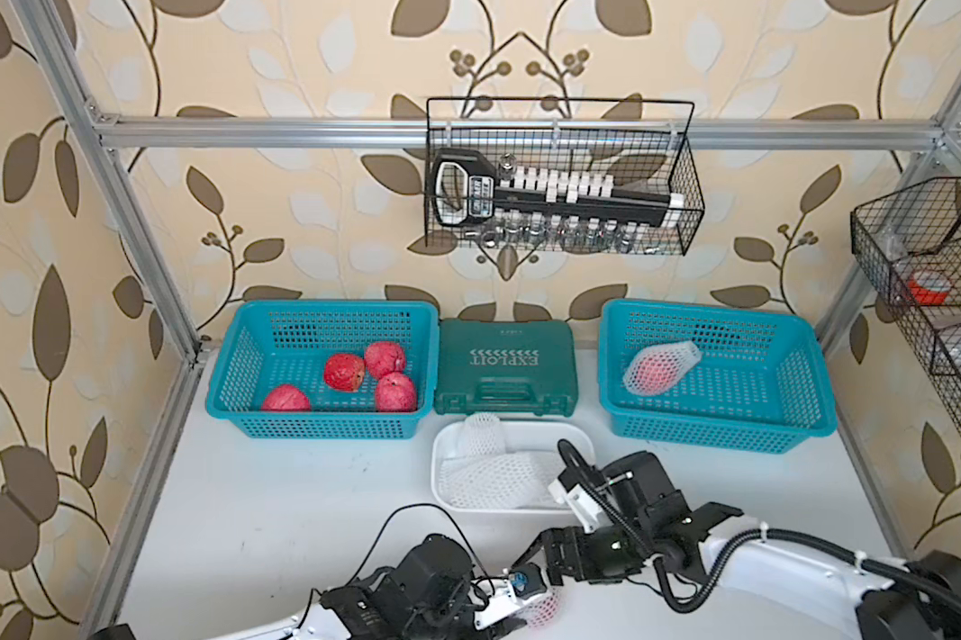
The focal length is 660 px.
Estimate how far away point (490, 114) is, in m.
0.933
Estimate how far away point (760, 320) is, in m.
1.149
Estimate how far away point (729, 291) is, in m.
1.167
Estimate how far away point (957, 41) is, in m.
0.854
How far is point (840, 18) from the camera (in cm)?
83.5
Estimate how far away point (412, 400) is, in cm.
108.2
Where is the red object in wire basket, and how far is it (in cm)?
(929, 288), 82.3 cm
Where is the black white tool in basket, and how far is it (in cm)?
(520, 202), 85.9 cm
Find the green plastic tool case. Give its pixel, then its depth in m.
(484, 366), 1.140 m
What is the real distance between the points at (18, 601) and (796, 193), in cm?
122.3
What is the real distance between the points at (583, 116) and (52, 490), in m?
0.891
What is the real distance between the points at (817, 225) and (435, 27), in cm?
66.9
